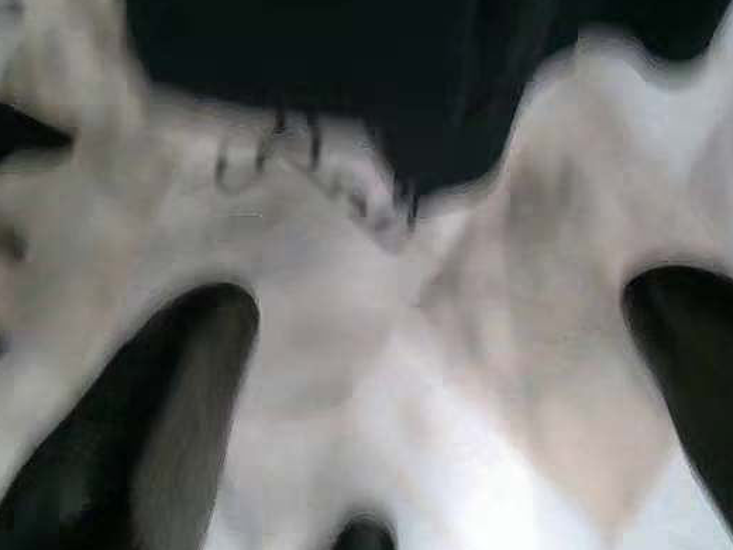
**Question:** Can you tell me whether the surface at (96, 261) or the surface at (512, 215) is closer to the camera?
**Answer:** the surface at (512, 215)

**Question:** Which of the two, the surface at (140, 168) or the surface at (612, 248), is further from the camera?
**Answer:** the surface at (140, 168)

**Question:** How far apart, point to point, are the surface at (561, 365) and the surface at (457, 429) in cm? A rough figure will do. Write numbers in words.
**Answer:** thirteen centimetres

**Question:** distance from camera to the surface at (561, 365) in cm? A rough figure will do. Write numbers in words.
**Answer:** sixty-one centimetres

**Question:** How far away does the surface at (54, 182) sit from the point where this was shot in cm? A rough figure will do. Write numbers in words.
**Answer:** seventy-nine centimetres

